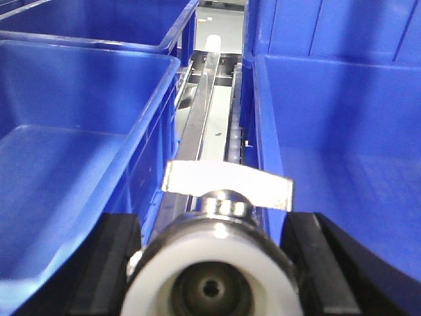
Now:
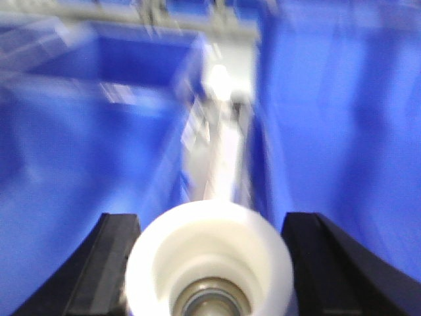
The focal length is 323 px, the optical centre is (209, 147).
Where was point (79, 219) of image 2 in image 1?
[73, 167]
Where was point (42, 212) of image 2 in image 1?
[36, 162]
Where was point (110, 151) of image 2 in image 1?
[100, 103]
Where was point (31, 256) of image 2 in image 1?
[28, 200]
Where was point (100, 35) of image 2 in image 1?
out of view
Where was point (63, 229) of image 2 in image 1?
[57, 176]
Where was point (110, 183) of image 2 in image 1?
[102, 135]
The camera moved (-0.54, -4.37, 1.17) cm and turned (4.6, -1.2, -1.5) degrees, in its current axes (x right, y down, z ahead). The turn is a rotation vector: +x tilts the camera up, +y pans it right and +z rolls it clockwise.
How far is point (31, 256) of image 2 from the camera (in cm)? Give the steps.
Match in image 1: (28, 200)
Lens distortion: small
Without the rotation = (28, 200) rotated by (-4.6, 1.2, 1.5) degrees = (32, 222)
Disparity in y = 222 - 256 = -34 px
Pixels from centre = 222 - 147 = 75 px
Depth = (focal length · move down - pixels from centre · move ahead) / disparity = (323 · (-4.37) - 75 · 1.17) / (-34) = (-1411.51 - 87.75) / (-34) = -1499.26 / (-34) = 44.1 cm
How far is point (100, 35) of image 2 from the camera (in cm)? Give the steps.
Match in image 1: out of view, so can't triangulate
Depth by eye ≈ 91.7 cm
